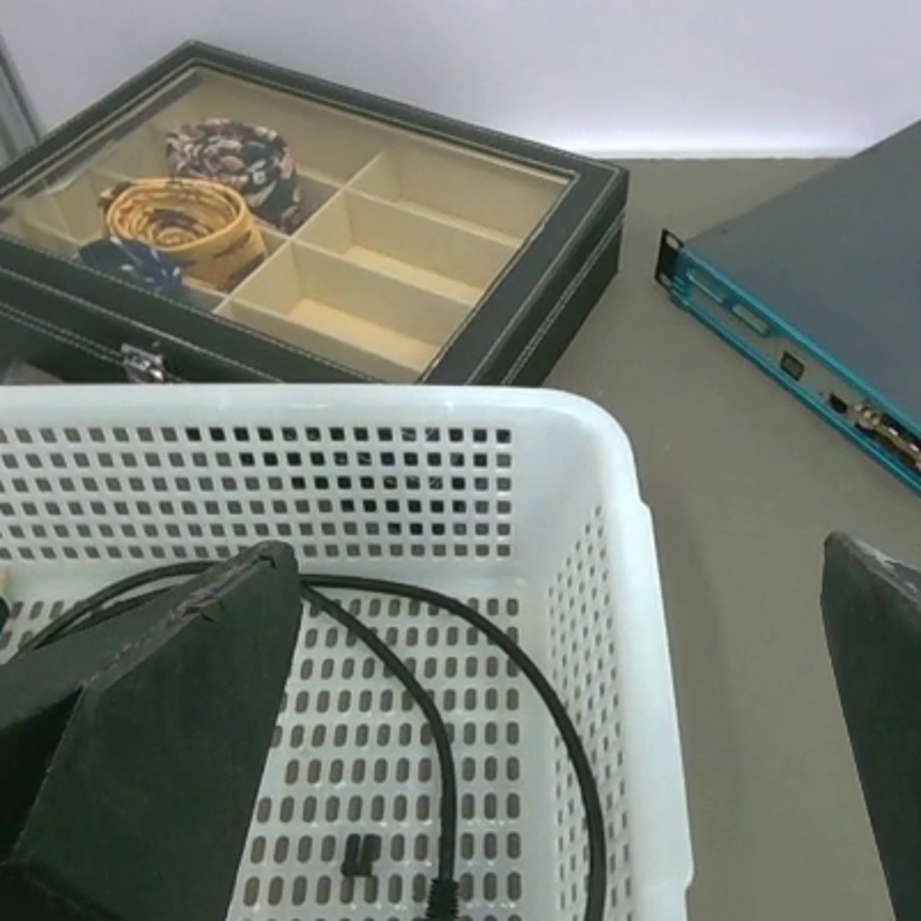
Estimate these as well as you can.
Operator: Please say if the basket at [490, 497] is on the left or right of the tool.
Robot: Left, as far as I can tell.
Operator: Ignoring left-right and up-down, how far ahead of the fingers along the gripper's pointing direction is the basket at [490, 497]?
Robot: 6.6 in ahead.
